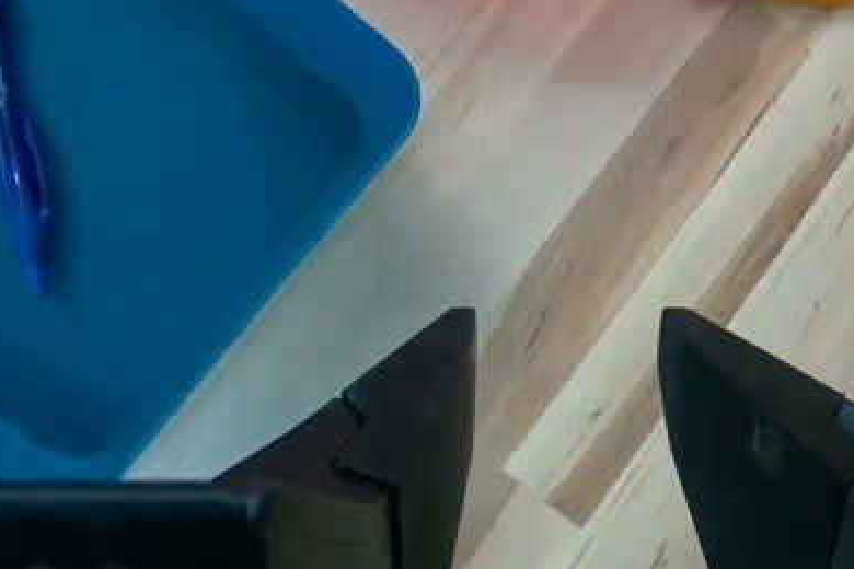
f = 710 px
Query: fingertips to the blue pen at (3, 84), full move in tool frame pls
(Unit: mm) Use a full sentence.
Result: Using the gripper's own axes, the move from the fingertips to the blue pen at (3, 84) is 187 mm left, 17 mm up and 146 mm forward.
